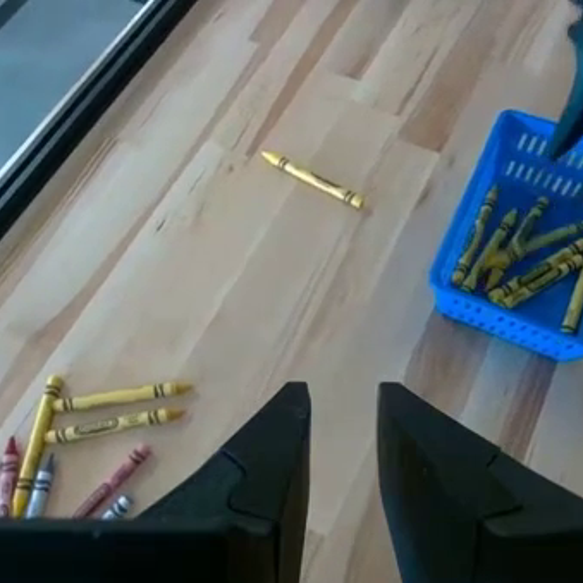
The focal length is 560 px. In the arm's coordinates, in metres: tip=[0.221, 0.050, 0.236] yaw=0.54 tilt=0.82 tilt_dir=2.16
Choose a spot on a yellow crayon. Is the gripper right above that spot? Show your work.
Yellow crayon: pixel (279, 162)
Spot straight below the gripper: (340, 537)
Gap right in the picture ≈ -0.037 m
Gap up in the picture ≈ 0.277 m
Picture right, in the arm's axes = (cos(yaw), sin(yaw)) = (cos(0.54), sin(0.54)) = (0.858, 0.514)
Picture up, in the arm's axes = (-sin(yaw), cos(yaw)) = (-0.514, 0.858)
Move = gap right · picture right + gap up · picture up = -0.037 · (0.858, 0.514) + 0.277 · (-0.514, 0.858) = (-0.174, 0.219) m
Goal = tip + move = (0.221, 0.050) + (-0.174, 0.219) = (0.047, 0.269) m
Length of the move = √((-0.174)² + 0.219²) = 0.280 m
Lined up (within 0.02 m)? 0.280 ≥ 0.02, so no
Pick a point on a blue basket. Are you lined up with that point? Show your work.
Blue basket: pixel (516, 165)
Spot straight below the gripper: (340, 537)
Gap right in the picture ≈ 0.140 m
Gap up in the picture ≈ 0.252 m
Picture right, in the arm's axes = (cos(yaw), sin(yaw)) = (cos(0.54), sin(0.54)) = (0.858, 0.514)
Picture up, in the arm's axes = (-sin(yaw), cos(yaw)) = (-0.514, 0.858)
Move = gap right · picture right + gap up · picture up = 0.140 · (0.858, 0.514) + 0.252 · (-0.514, 0.858) = (-0.009, 0.288) m
Goal = tip + move = (0.221, 0.050) + (-0.009, 0.288) = (0.212, 0.338) m
Length of the move = √((-0.009)² + 0.288²) = 0.288 m
Lined up (within 0.02 m)? 0.288 ≥ 0.02, so no
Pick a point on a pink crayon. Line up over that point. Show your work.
Pink crayon: pixel (11, 456)
Spot straight below the gripper: (340, 537)
Gap right in the picture ≈ -0.209 m
Gap up in the picture ≈ 0.051 m
Picture right, in the arm's axes = (cos(yaw), sin(yaw)) = (cos(0.54), sin(0.54)) = (0.858, 0.514)
Picture up, in the arm's axes = (-sin(yaw), cos(yaw)) = (-0.514, 0.858)
Move = gap right · picture right + gap up · picture up = -0.209 · (0.858, 0.514) + 0.051 · (-0.514, 0.858) = (-0.206, -0.064) m
Goal = tip + move = (0.221, 0.050) + (-0.206, -0.064) = (0.015, -0.014) m
Length of the move = √((-0.206)² + (-0.064)²) = 0.216 m
Lined up before moving (within 0.02 m)? 0.216 ≥ 0.02, so no
